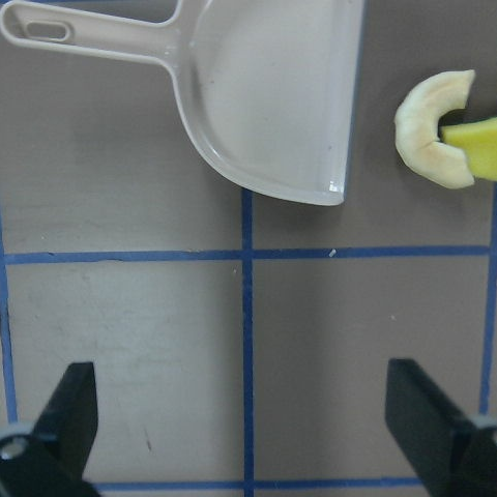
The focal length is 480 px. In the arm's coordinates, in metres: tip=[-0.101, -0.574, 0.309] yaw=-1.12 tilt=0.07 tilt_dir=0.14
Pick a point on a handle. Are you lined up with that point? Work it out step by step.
Handle: at (30, 25)
Where the gripper would land: (218, 244)
Gap right in the image ≈ -0.142 m
Gap up in the image ≈ 0.178 m
Image right, in the arm's axes = (cos(yaw), sin(yaw)) = (cos(-1.12), sin(-1.12)) = (0.436, -0.900)
Image up, in the arm's axes = (-sin(yaw), cos(yaw)) = (0.900, 0.436)
Move = gap right × image right + gap up × image up = -0.142 × (0.436, -0.900) + 0.178 × (0.900, 0.436) = (0.098, 0.205) m
Target = tip + move = (-0.101, -0.574) + (0.098, 0.205) = (-0.003, -0.369) m
Distance to move = √(0.098² + 0.205²) = 0.227 m
Lined up (within 0.02 m)? 0.227 ≥ 0.02, so no
